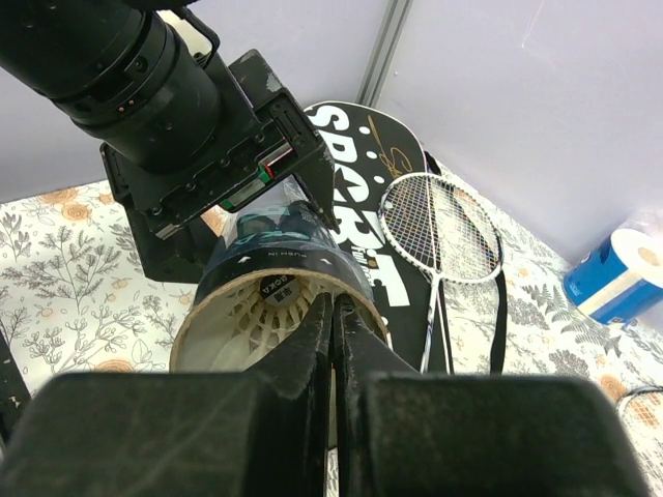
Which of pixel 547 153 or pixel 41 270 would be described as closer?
pixel 41 270

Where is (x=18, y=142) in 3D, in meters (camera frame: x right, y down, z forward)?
(-0.375, -0.131, 0.473)

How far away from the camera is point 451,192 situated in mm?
711

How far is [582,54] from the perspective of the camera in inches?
22.12

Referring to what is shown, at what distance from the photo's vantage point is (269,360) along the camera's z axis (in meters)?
0.09

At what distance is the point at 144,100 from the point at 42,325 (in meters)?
0.31

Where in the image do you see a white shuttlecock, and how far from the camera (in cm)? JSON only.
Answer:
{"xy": [259, 312], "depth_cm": 18.0}

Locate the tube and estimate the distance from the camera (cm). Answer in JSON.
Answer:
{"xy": [275, 259], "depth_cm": 13.5}

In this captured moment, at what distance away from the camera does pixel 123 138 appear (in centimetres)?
17.1

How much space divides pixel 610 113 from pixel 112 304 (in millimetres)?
678

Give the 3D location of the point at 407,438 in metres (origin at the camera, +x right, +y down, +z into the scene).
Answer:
(0.005, 0.014, 0.031)

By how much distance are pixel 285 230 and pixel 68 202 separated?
16.99 inches

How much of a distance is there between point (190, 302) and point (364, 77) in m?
0.60

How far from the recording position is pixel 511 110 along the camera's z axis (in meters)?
0.66

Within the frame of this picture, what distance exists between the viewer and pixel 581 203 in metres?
0.64

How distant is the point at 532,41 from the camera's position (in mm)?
600

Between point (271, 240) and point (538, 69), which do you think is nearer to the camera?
point (271, 240)

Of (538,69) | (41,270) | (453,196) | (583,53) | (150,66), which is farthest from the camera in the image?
(453,196)

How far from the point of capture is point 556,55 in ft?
1.92
